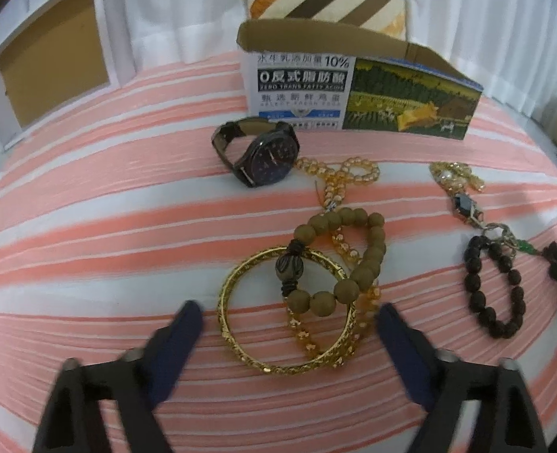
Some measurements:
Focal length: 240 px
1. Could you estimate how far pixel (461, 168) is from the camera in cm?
Roughly 19.1 cm.
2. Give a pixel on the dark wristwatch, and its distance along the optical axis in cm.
(265, 157), 15.5 cm
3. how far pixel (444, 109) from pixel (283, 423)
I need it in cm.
Roughly 31.0 cm.
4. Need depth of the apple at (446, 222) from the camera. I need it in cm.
Not in view.
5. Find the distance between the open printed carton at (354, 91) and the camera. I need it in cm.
Roughly 18.8 cm.
